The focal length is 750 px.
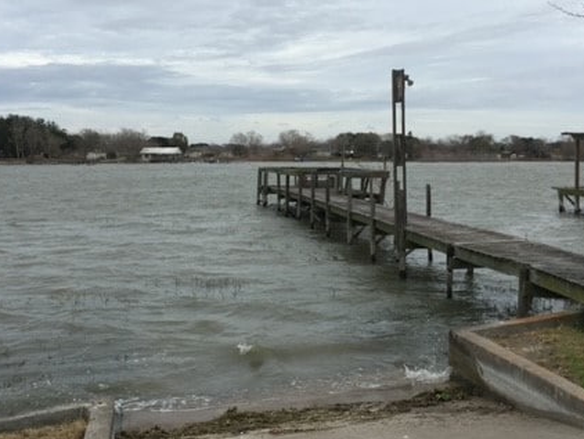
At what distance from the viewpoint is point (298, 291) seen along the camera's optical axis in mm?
15390

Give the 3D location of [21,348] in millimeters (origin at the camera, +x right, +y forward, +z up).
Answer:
(-3943, 10846, -1875)

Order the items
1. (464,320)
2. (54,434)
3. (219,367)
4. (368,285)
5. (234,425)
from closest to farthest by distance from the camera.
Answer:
(54,434) < (234,425) < (219,367) < (464,320) < (368,285)

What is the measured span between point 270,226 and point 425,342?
18.8 meters

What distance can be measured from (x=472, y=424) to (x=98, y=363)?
5658 mm

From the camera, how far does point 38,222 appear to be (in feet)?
104

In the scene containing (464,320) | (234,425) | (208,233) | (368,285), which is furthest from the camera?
(208,233)

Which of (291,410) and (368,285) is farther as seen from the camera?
(368,285)

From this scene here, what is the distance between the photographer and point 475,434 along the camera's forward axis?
223 inches

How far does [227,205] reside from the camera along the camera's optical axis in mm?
41821

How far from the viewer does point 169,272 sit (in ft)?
59.5

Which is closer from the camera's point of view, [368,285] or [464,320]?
[464,320]

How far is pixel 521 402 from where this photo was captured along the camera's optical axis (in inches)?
261

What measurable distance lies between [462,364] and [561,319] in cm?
166

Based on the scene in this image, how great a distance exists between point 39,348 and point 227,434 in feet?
18.0

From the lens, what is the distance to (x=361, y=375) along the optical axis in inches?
371

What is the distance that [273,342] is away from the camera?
11.2 meters

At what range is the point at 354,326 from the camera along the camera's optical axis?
12.3m

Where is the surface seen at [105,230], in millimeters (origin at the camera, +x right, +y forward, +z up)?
(-7088, 28300, -422)

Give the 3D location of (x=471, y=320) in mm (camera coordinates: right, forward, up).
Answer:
(2999, 12656, -1690)

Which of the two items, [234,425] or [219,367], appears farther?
[219,367]

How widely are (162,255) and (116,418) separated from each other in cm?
1404

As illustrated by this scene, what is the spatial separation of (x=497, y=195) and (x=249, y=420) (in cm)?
4658
